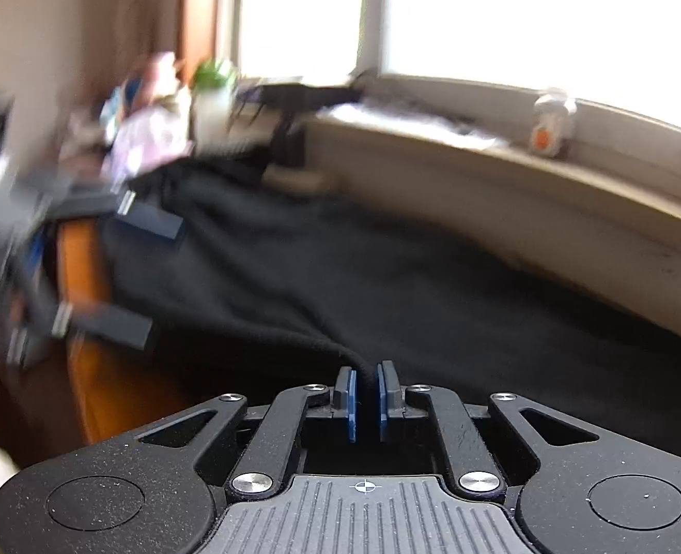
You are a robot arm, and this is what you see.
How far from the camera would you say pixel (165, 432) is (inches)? Approximately 3.0 inches.
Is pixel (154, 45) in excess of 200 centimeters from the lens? no
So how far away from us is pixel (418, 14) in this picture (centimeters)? The depth is 52.5 centimeters.
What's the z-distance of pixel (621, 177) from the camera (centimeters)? About 34.9 centimeters.
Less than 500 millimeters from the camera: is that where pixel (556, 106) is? yes
